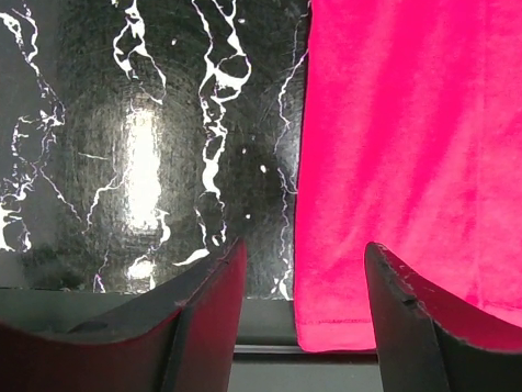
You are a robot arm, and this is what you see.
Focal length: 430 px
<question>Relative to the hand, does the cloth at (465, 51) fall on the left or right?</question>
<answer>Right.</answer>
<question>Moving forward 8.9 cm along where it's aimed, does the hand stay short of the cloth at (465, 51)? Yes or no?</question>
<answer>yes</answer>
